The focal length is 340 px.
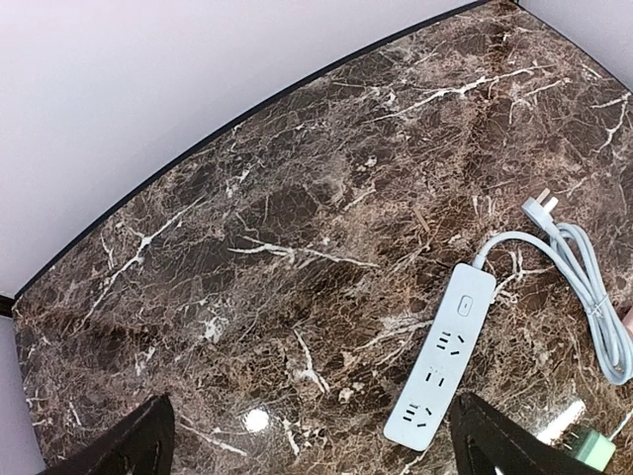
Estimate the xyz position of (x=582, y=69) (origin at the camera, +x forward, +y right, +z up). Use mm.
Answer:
(367, 433, 266)

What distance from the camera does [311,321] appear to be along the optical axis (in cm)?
33.7

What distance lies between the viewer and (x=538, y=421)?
24.4 cm

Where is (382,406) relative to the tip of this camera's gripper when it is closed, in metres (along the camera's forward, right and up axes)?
(0.198, 0.068, -0.105)

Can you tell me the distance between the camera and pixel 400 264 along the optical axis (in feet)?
1.105

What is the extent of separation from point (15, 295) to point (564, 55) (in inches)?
42.21

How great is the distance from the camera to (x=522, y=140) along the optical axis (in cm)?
35.2

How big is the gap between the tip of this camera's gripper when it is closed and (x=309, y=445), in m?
0.248

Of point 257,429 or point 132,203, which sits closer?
point 257,429

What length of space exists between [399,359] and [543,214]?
8.08 inches

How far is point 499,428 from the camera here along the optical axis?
0.066m

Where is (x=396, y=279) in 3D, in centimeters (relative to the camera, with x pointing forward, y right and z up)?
(33.2, 8.8, -4.1)

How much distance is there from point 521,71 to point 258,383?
0.539m

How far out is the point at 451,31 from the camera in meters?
0.444

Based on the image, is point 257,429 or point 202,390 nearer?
point 257,429

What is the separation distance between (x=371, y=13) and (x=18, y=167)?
0.562 m

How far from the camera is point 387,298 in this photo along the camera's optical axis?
32.8 centimetres

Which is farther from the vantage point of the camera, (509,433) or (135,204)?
(135,204)

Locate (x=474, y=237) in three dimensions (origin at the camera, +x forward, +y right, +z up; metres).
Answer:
(0.328, 0.174, 0.002)

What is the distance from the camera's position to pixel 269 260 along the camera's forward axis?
37.2 cm

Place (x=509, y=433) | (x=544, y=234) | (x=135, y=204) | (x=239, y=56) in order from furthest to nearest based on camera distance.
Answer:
1. (x=135, y=204)
2. (x=239, y=56)
3. (x=544, y=234)
4. (x=509, y=433)

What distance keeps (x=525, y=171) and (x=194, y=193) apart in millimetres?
418

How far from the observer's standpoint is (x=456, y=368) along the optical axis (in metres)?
0.263

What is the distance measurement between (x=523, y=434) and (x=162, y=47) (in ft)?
1.502

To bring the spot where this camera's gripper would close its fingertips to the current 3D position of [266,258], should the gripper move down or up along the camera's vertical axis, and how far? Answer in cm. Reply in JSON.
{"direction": "up", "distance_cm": 3.2}

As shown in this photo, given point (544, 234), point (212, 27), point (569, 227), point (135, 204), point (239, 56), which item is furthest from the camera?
point (135, 204)

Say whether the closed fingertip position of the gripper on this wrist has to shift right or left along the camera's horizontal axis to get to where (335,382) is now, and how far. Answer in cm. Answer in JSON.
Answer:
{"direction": "right", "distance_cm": 2.4}
